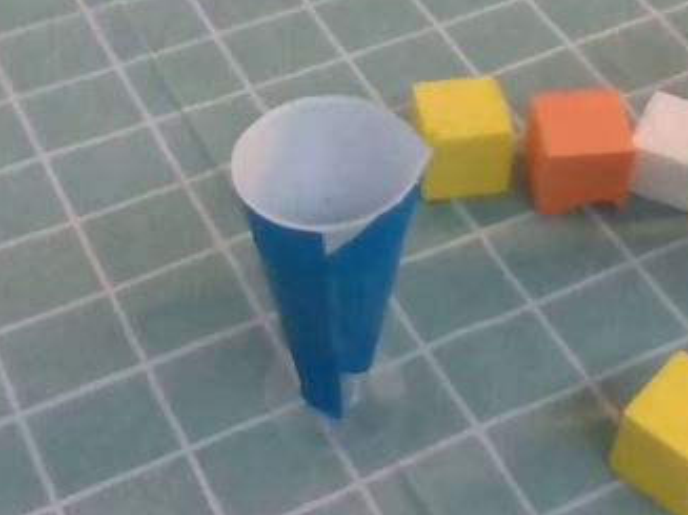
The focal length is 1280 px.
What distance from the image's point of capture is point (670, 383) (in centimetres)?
42.5

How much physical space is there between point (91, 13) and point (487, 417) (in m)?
0.277

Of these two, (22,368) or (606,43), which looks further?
(606,43)

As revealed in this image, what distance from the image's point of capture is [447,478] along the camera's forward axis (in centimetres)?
44.2

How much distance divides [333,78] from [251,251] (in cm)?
10.5

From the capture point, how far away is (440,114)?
0.505 meters

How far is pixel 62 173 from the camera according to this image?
1.755ft

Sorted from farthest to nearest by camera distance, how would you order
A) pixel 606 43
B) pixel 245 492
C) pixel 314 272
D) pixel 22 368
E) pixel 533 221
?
pixel 606 43, pixel 533 221, pixel 22 368, pixel 245 492, pixel 314 272

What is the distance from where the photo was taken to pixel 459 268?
501 millimetres

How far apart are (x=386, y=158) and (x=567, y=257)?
0.469 ft

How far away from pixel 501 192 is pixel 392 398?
111 millimetres

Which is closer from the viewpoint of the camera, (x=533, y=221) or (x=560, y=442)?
(x=560, y=442)

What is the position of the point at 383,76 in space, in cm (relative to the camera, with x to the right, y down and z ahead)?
(1.8, -8.1, 57.2)

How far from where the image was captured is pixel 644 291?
494mm

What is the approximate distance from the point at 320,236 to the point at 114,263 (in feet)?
0.558

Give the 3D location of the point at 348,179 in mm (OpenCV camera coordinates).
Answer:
(1, -25, 404)

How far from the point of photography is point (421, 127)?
0.506 metres

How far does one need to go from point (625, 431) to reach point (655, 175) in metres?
0.131

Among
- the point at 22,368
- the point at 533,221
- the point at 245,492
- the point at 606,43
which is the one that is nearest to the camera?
the point at 245,492

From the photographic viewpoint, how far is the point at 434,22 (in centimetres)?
59.7

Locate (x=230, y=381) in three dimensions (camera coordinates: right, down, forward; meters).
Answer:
(-0.041, 0.045, 0.468)

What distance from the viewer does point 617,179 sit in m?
0.506

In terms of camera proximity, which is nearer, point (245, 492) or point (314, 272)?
point (314, 272)
